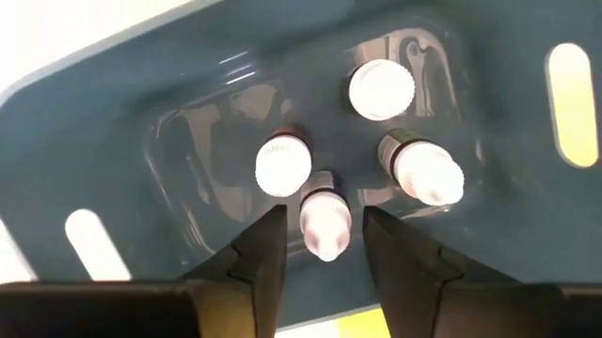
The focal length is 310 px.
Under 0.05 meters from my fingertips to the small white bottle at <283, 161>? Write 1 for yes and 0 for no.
1
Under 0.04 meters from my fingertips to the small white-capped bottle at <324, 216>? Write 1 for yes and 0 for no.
1
